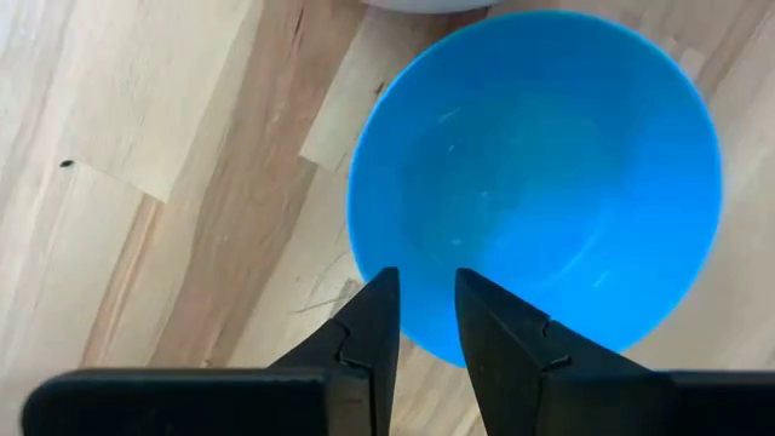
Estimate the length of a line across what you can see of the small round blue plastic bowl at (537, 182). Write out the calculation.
Physical size ~ 12.5 cm
Edge pixels: (347, 202), (721, 167)
Apparent size = sqrt((721 - 347)**2 + (202 - 167)**2) = 376 px
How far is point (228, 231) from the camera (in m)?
0.18
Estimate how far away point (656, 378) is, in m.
0.04
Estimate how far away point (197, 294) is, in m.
0.19
